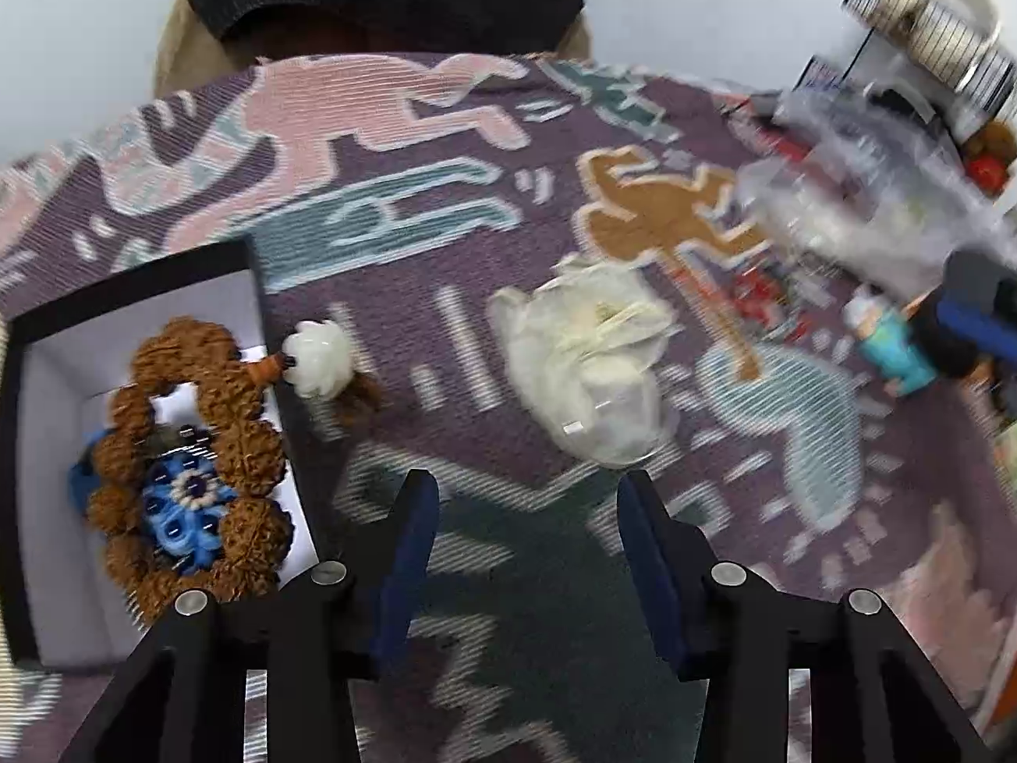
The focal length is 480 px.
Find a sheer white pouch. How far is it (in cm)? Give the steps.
Position in the image: (588, 360)
Endpoints: (557, 270), (642, 459)
Apparent size = sqrt((642 - 557)^2 + (459 - 270)^2) = 207 px
Actual size ≈ 8.6 cm
Distance from the camera = focal length * actual size / apparent size = 480 * 8.6 / 207 = 19.9 cm
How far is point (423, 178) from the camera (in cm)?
25.6
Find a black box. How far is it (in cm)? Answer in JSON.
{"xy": [136, 282], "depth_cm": 11.6}
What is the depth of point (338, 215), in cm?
22.6
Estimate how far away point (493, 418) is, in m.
0.185
